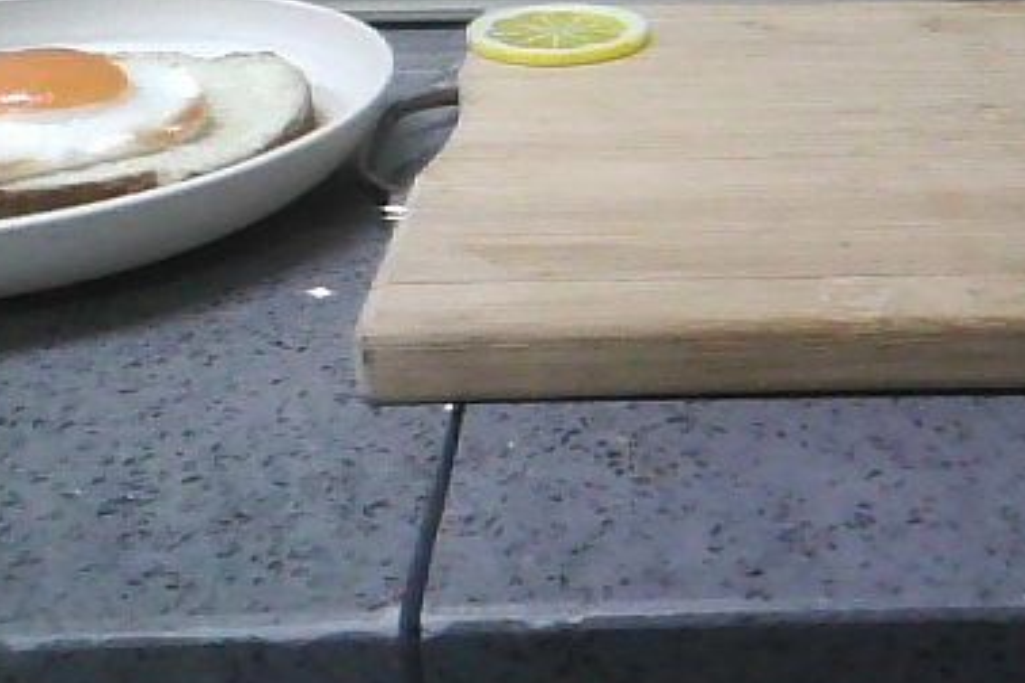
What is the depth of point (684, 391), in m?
0.260
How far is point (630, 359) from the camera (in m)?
0.257
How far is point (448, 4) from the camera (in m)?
0.498
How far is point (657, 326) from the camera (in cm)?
25.7
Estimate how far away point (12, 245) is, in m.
0.269
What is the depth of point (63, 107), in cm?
33.7
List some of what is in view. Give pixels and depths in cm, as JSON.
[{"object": "fried egg", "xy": [14, 104], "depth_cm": 33.3}, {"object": "white round plate", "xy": [74, 242], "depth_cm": 27.6}, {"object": "lemon slice", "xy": [611, 36], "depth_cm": 41.2}]
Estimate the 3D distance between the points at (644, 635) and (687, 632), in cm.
0.7
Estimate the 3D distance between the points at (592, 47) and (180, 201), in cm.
15.3
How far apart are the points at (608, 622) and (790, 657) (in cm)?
2.9
